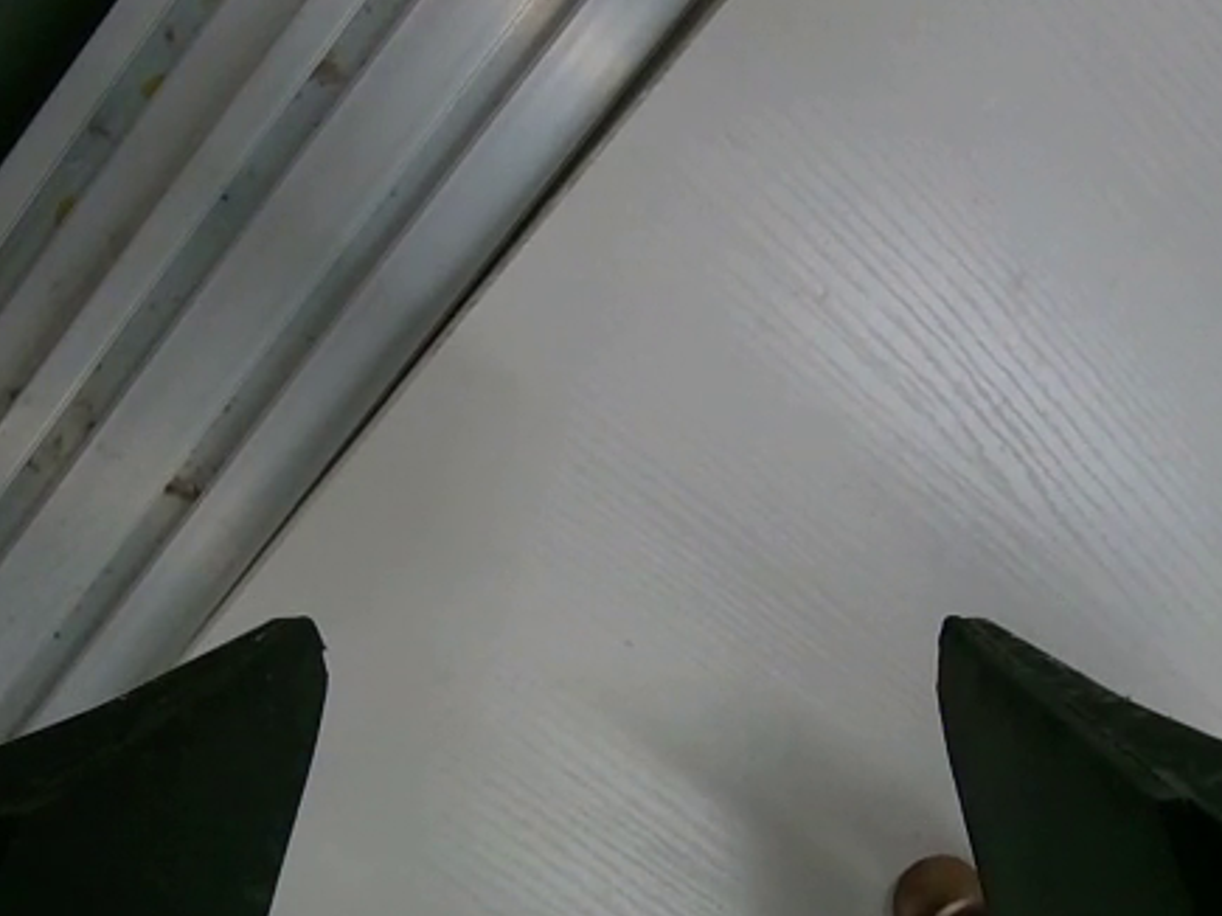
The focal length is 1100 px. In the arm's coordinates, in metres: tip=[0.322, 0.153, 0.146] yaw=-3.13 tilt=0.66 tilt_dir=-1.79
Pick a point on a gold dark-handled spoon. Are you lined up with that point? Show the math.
Gold dark-handled spoon: at (942, 914)
Going straight down, the gripper lands at: (550, 454)
Gap right in the picture: about 0.114 m
Gap up in the picture: about -0.148 m
Picture right, in the arm's axes = (cos(yaw), sin(yaw)) = (cos(-3.13), sin(-3.13)) = (-1.000, -0.012)
Picture up, in the arm's axes = (-sin(yaw), cos(yaw)) = (0.012, -1.000)
Move = gap right * picture right + gap up * picture up = 0.114 * (-1.000, -0.012) + (-0.148) * (0.012, -1.000) = (-0.116, 0.147) m
New position = tip + move = (0.322, 0.153) + (-0.116, 0.147) = (0.206, 0.300) m
Distance to move = sqrt((-0.116)^2 + 0.147^2) = 0.187 m
Lined up (within 0.02 m)? 0.187 >= 0.02, so no
